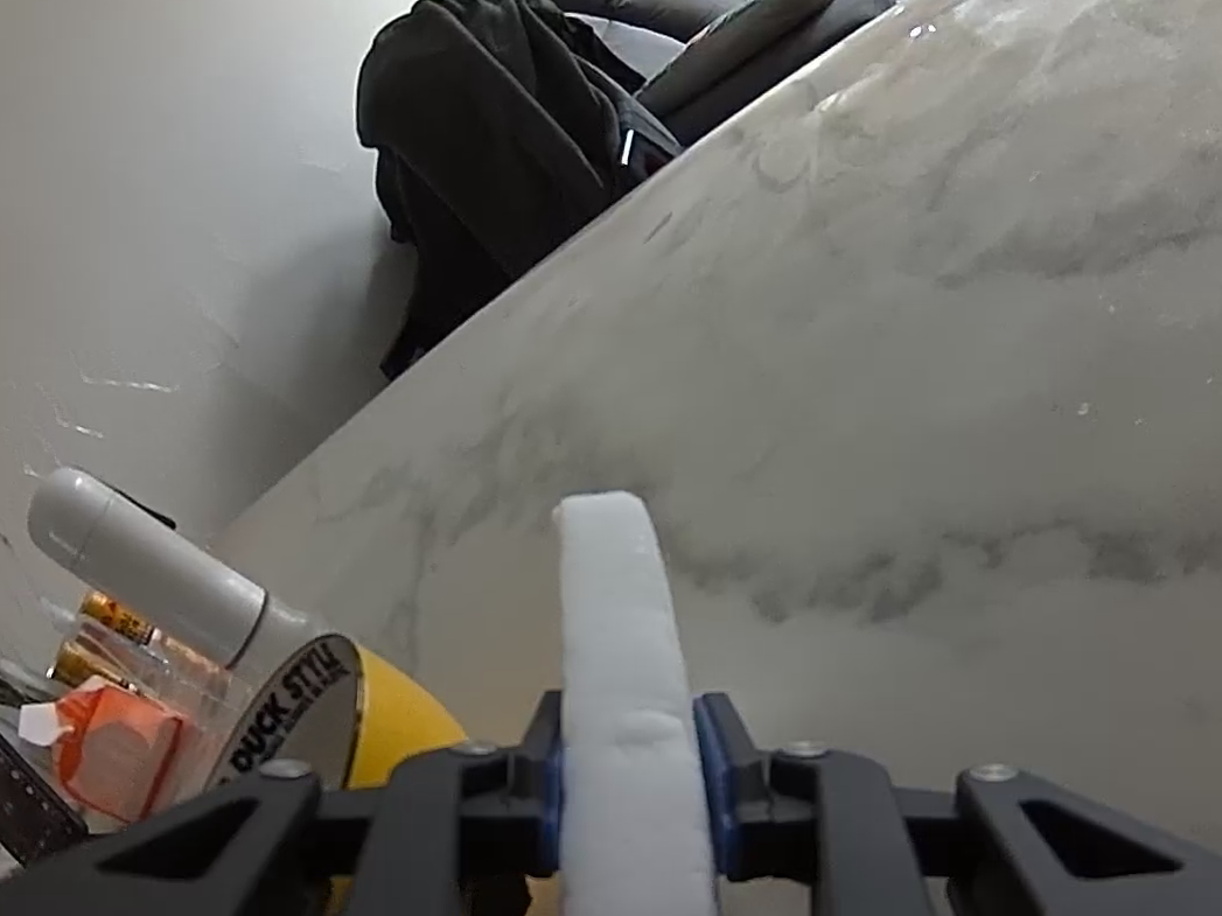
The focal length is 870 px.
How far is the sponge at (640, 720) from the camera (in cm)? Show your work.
Real size ≈ 1.6 cm
Edges: (561, 722), (693, 719)
Size in the image = √((693 - 561)² + (722 - 719)²) = 132 px
Depth = focal length · real size / size in the image = 870 · 1.6 / 132 = 10.5 cm
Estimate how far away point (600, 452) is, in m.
0.324
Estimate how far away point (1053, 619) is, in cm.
14.9
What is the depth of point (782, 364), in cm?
26.5
